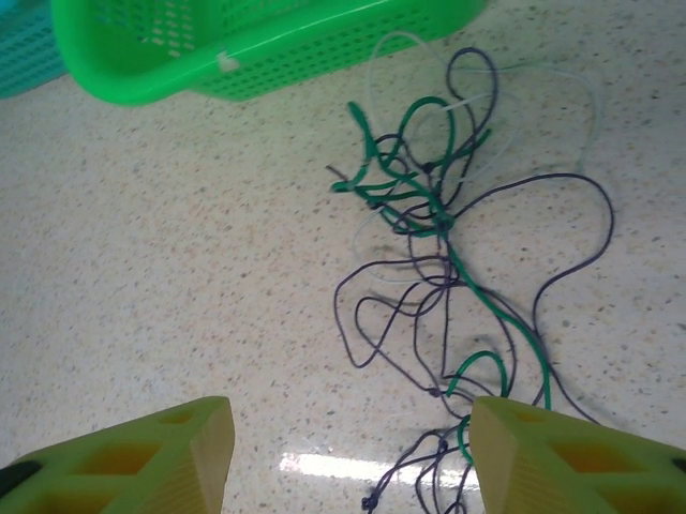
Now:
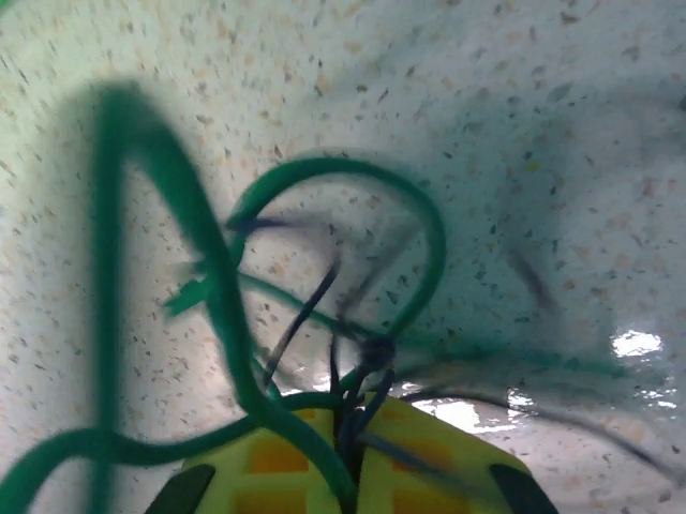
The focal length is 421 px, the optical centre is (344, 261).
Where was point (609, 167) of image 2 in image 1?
[662, 152]
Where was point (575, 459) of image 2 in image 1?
[629, 281]
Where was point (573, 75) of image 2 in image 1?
[653, 116]
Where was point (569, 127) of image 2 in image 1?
[648, 135]
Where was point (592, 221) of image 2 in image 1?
[652, 172]
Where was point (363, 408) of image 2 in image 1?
on the gripper
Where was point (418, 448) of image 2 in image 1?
on the gripper
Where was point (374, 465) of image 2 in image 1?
on the gripper
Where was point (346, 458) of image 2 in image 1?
on the gripper
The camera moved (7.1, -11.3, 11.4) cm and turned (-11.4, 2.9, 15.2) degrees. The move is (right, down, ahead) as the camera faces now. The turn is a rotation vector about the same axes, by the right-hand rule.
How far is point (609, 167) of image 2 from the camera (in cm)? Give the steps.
In image 1: (662, 152)
Lens distortion: small
With the camera's turn undone = (662, 152) rotated by (11.4, -2.9, -15.2) degrees = (605, -21)
Shift in y = -21 - 167 = -188 px
Pixels from centre = -21 - 261 = -282 px
Depth = (focal length * move down - pixels from centre * move ahead) / shift = (421 * (-11.3) - (-282) * 11.4) / (-188) = (-4757.3 - (-3214.8)) / (-188) = -1542.5 / (-188) = 8.2 cm
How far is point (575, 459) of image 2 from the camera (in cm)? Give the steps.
In image 1: (629, 281)
Lens distortion: small
With the camera's turn undone = (629, 281) rotated by (11.4, -2.9, -15.2) degrees = (591, 126)
Shift in y = 126 - 459 = -333 px
Pixels from centre = 126 - 261 = -135 px
Depth = (focal length * move down - pixels from centre * move ahead) / shift = (421 * (-11.3) - (-135) * 11.4) / (-333) = (-4757.3 - (-1539)) / (-333) = -3218.3 / (-333) = 9.7 cm
